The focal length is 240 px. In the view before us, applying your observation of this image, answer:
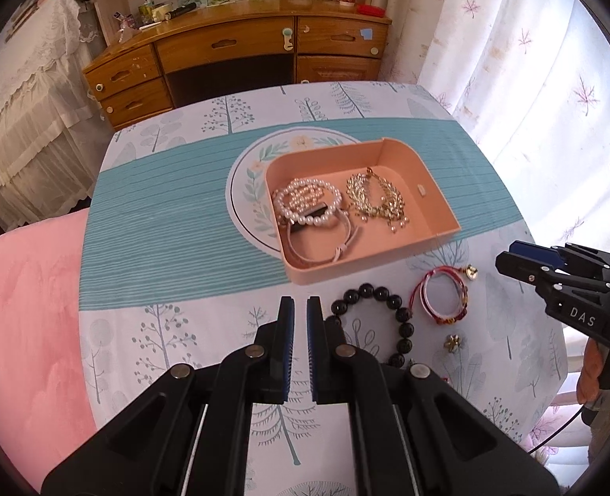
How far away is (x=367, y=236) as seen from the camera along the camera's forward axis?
0.838 ft

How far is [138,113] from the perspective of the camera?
722 millimetres

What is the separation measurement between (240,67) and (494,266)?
3.072 feet

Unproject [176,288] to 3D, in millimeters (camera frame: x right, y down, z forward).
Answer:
(-133, 43, 226)

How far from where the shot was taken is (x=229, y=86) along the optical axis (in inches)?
29.46

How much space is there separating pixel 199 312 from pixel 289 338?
16.4 cm

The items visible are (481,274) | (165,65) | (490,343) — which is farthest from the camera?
(165,65)

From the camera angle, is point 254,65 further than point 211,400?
Yes

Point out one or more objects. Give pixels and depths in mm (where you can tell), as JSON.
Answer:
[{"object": "wooden desk", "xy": [229, 52], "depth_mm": 611}, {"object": "pink tray", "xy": [347, 271]}, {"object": "gold necklace", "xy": [381, 202]}, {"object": "red string bracelet", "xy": [424, 301]}, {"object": "pale band", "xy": [320, 246]}, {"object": "pearl bracelet", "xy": [308, 202]}]

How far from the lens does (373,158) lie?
28.1cm

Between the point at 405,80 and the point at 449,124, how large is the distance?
418mm

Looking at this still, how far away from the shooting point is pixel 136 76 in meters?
0.565

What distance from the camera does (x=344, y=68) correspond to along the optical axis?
735 millimetres

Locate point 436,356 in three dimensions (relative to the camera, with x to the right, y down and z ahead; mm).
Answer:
(135, 112, 206)

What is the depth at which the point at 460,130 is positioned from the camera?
35.6 centimetres

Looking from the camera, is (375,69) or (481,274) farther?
(375,69)

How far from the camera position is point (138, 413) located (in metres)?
0.044

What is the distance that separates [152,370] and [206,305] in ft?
0.312
